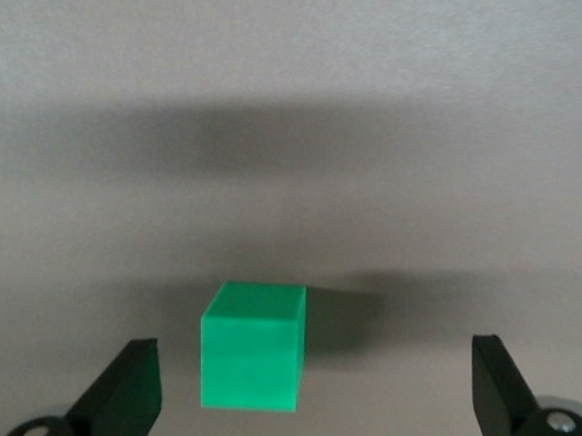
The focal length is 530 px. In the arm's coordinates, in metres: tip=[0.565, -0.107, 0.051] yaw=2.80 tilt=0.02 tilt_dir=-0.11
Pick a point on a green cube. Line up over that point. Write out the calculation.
Green cube: pixel (255, 322)
Spot straight below the gripper: (327, 281)
Offset right in the picture ≈ -0.024 m
Offset up in the picture ≈ -0.004 m
Picture right, in the arm's axes = (cos(yaw), sin(yaw)) = (cos(2.80), sin(2.80)) = (-0.942, 0.335)
Picture up, in the arm's axes = (-sin(yaw), cos(yaw)) = (-0.335, -0.942)
Move = offset right × picture right + offset up × picture up = -0.024 × (-0.942, 0.335) + (-0.004) × (-0.335, -0.942) = (0.024, -0.004) m
Target = tip + move = (0.565, -0.107) + (0.024, -0.004) = (0.589, -0.111) m
Distance to move = √(0.024² + (-0.004)²) = 0.024 m
Lined up to begin with (within 0.02 m)? 0.024 ≥ 0.02, so no
